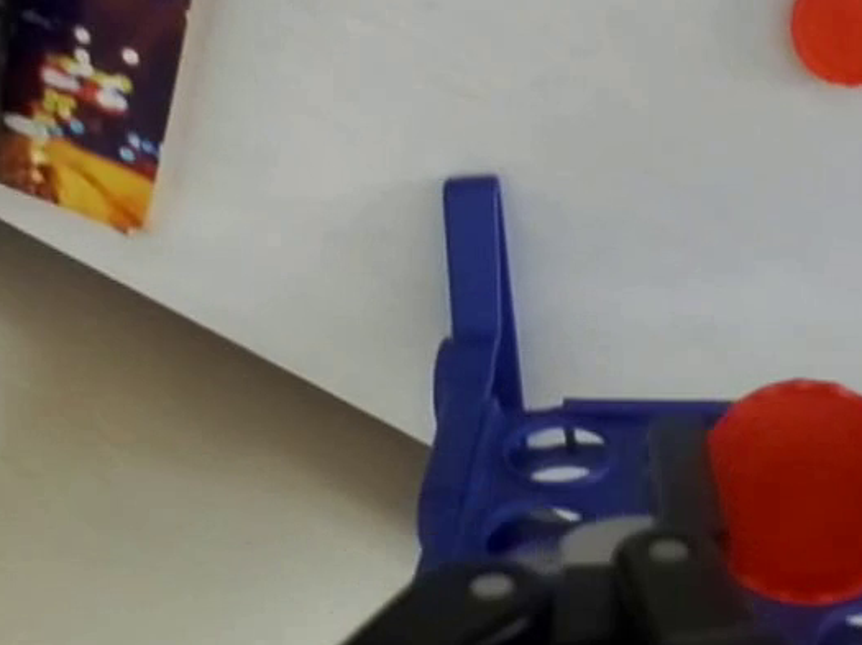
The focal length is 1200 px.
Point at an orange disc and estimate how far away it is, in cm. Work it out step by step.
Location: (811, 450)
Edge pixels: (797, 381), (837, 601)
Apparent span = sqrt((837 - 797)**2 + (601 - 381)**2) = 224 px
Real span ~ 3.0 cm
Distance = focal length * real span / apparent span = 1200 * 3.0 / 224 = 16.1 cm
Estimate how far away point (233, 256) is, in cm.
33.4
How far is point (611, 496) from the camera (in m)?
0.270
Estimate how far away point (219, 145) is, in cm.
31.7
